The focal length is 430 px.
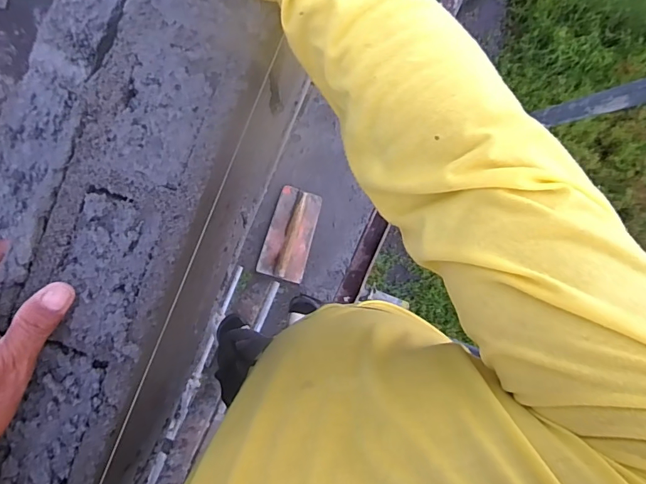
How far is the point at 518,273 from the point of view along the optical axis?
224 millimetres

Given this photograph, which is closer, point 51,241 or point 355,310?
point 51,241

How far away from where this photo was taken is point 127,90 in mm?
308

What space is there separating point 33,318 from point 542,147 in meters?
0.328

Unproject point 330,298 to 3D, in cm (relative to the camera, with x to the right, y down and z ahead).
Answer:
(2.4, 18.9, 143.4)

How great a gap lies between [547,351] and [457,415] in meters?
0.060

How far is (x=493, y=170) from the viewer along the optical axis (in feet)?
0.796

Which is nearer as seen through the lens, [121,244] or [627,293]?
[627,293]

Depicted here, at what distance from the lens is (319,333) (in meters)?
0.435

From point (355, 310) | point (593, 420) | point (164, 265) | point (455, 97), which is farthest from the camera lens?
point (355, 310)

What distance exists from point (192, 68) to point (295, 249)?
1089mm

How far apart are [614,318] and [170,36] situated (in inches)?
12.71

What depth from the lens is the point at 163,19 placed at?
308 mm

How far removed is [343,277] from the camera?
1.449 meters

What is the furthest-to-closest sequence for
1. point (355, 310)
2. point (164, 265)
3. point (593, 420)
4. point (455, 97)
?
point (355, 310)
point (164, 265)
point (455, 97)
point (593, 420)

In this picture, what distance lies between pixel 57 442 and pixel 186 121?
24.6cm

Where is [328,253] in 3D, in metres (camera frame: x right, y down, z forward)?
(0.016, 0.040, 1.435)

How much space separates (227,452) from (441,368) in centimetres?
15.8

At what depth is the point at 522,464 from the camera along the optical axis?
0.198 meters

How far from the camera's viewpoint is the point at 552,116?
42.35 inches

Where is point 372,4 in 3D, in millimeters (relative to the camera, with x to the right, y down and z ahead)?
(28, -139, 260)

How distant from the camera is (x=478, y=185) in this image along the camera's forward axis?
24.6 cm

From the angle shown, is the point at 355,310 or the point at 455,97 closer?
the point at 455,97
